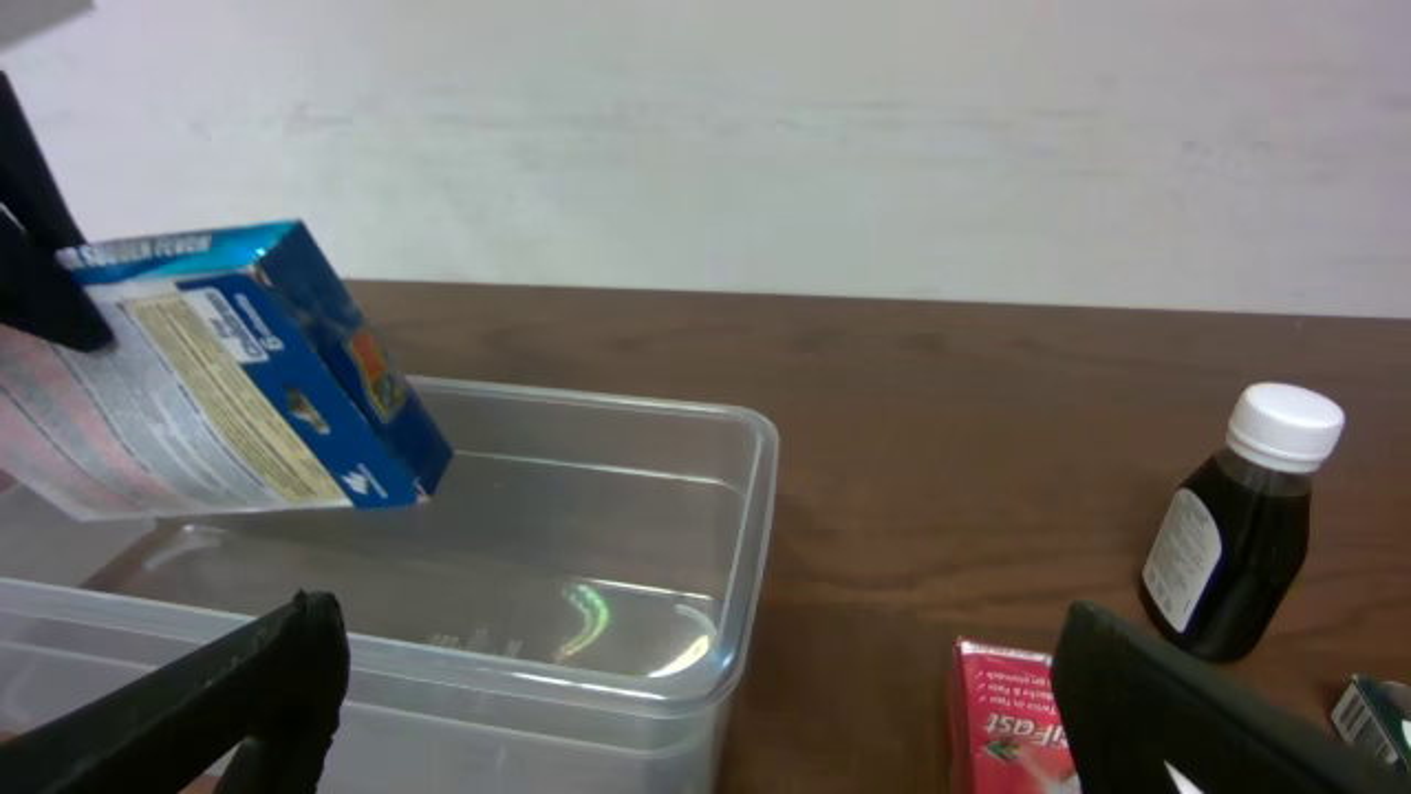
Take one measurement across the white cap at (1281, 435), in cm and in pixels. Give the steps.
Real span ≈ 3.1 cm
Opposite edges: (1269, 466), (1300, 388)
Apparent span = sqrt((1300 - 1269)^2 + (466 - 388)^2) = 84 px
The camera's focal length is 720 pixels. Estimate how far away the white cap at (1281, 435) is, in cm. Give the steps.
Depth = focal length * real span / apparent span = 720 * 3.1 / 84 = 26.6 cm
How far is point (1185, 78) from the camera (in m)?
0.483
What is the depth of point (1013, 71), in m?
0.492
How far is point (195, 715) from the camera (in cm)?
6.8
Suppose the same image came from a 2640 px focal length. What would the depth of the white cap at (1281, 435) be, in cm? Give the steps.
Depth = focal length * real span / apparent span = 2640 * 3.1 / 84 = 97.4 cm
